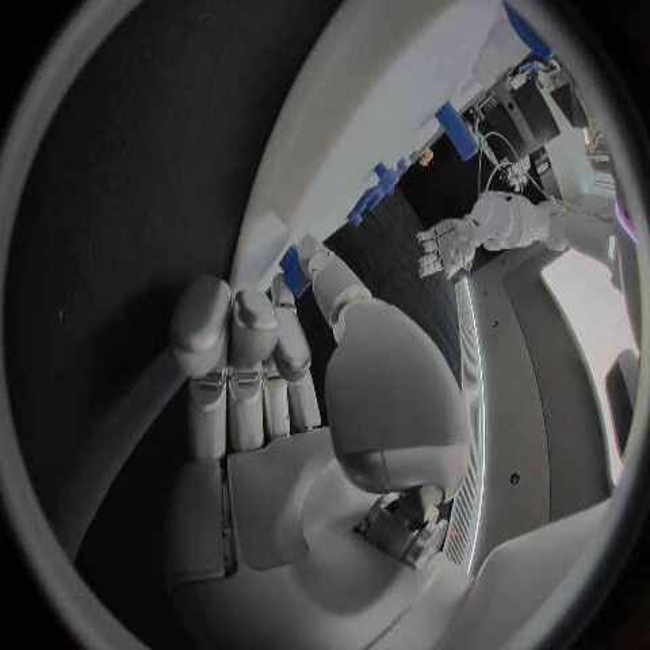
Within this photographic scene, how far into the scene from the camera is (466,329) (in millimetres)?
2074

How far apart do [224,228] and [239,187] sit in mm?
15

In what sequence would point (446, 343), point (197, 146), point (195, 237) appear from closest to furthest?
point (197, 146), point (195, 237), point (446, 343)

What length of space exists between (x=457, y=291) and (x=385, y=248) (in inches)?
85.70

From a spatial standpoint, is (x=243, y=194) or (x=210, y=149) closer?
(x=210, y=149)

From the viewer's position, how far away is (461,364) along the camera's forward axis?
1.796m

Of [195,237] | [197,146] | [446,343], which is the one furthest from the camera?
[446,343]

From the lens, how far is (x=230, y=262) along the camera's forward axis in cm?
8.4

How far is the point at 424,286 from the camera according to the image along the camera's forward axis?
5.344 ft

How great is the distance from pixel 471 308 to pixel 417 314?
6.019 feet

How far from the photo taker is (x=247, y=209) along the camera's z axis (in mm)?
60

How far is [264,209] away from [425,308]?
5.750 feet

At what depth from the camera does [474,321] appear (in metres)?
2.110

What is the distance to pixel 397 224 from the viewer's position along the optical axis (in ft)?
5.494

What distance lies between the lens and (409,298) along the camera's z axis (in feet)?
4.408

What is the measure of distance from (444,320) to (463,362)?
1.729ft

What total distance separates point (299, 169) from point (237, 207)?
0.027 metres

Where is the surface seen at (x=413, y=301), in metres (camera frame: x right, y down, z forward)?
(0.774, -0.154, 1.385)

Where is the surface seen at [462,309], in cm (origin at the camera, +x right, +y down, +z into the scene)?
(219.9, -18.7, 230.6)

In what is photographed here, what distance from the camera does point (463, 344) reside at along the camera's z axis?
1943 mm

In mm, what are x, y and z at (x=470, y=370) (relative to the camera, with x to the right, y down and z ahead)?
(1795, 437, 1708)

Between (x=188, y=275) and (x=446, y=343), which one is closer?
(x=188, y=275)

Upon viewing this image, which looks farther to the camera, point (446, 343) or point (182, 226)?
point (446, 343)
